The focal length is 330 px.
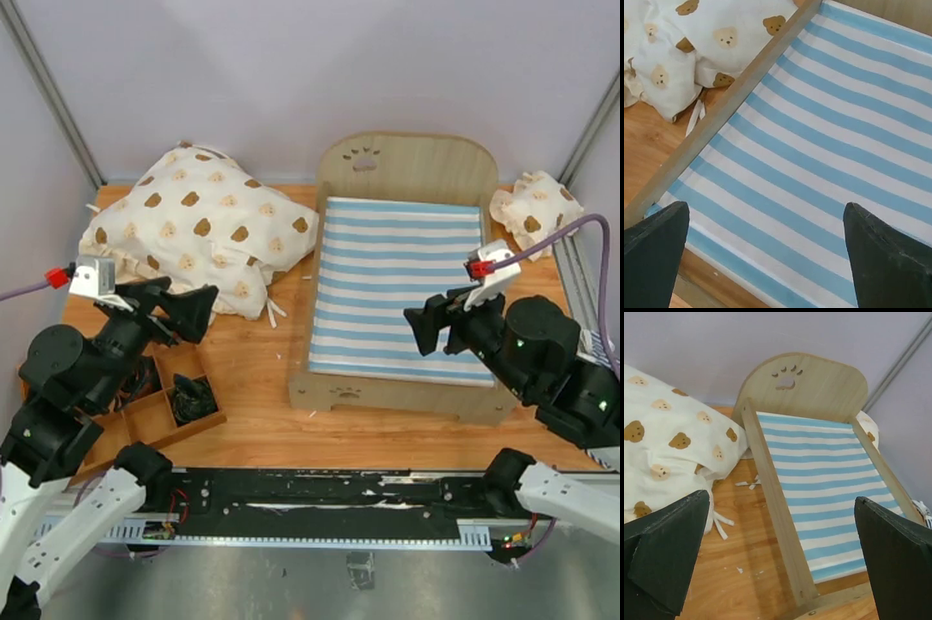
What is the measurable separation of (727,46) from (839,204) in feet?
0.99

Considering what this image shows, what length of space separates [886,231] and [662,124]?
514 mm

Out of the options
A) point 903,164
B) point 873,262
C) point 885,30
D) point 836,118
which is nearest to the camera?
point 873,262

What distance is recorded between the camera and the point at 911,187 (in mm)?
393

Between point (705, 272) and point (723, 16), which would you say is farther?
point (723, 16)

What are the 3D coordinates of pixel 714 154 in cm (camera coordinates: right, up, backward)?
(-8.1, -0.1, -42.6)

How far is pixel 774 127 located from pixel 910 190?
188 millimetres

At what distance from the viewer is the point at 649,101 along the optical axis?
1.812 feet

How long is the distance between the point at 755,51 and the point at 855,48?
157 mm

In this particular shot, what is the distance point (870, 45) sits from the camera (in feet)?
1.63

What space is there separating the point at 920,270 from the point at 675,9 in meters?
0.55

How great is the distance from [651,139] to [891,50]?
398mm

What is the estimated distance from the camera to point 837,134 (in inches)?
17.39

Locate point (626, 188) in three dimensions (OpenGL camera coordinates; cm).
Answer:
(-23.3, -5.3, -51.0)

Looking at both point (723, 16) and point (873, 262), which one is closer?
point (873, 262)

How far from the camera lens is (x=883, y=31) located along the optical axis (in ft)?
1.63

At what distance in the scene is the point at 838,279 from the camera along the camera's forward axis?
0.34 meters

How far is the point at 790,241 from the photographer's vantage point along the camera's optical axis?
367mm

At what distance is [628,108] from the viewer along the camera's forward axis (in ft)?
1.91

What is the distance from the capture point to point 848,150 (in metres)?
0.43

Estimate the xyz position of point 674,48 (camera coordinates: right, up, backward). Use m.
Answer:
(-0.158, 0.160, -0.513)

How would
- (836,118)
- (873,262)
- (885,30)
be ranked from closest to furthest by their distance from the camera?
(873,262)
(836,118)
(885,30)

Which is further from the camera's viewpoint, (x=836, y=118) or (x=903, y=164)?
(x=836, y=118)
